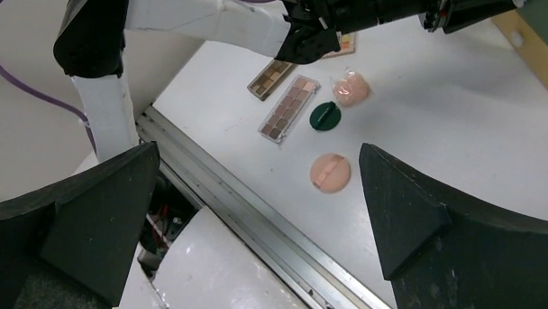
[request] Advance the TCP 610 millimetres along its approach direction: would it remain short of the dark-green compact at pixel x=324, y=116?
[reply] no
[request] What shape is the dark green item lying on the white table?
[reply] Round
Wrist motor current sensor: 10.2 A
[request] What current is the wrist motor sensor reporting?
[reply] 10.2 A
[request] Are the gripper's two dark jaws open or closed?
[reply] Open
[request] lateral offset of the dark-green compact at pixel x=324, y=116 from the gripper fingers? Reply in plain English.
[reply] From here, 89 millimetres to the right.
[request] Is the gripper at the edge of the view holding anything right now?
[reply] No, the gripper's jaws are apart with nothing between them.
